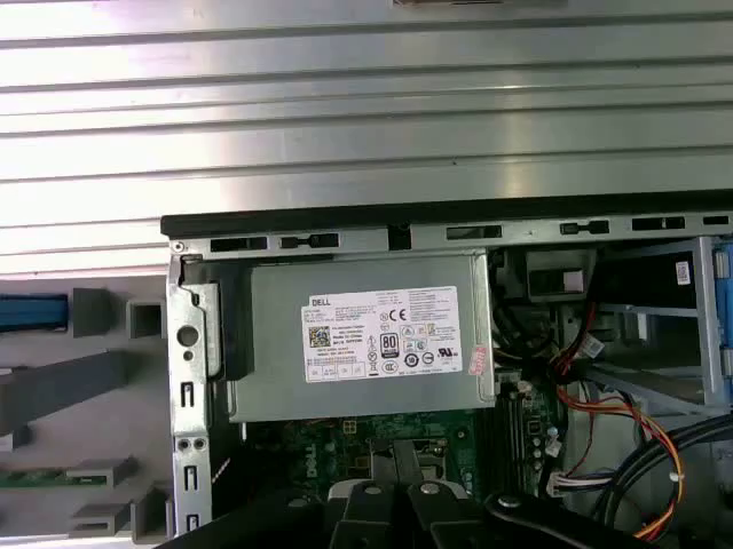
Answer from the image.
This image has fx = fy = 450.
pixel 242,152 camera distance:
381 millimeters
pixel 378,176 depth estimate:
383 millimeters
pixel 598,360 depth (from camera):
349 millimeters
